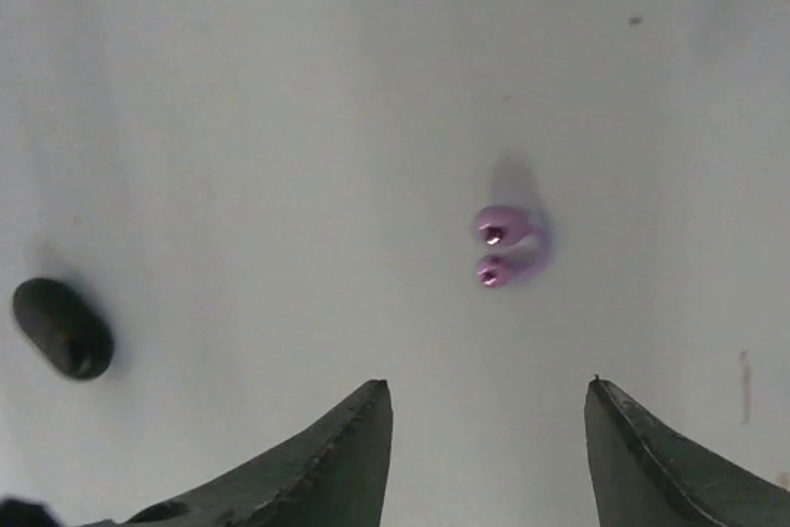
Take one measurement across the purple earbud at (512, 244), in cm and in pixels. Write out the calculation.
True size ≈ 2.6 cm
Opposite edges: (511, 206), (514, 279)
Size in the image = sqrt((514 - 511)^2 + (279 - 206)^2) = 73 px
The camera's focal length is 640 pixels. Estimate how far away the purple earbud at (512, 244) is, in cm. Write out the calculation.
Distance from the camera = focal length * true size / size in the image = 640 * 2.6 / 73 = 22.8 cm
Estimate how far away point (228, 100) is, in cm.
26.8
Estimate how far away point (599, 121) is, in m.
0.202
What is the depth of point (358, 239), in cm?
25.6
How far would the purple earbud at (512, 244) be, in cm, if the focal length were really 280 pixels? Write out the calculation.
Distance from the camera = focal length * true size / size in the image = 280 * 2.6 / 73 = 10.0 cm
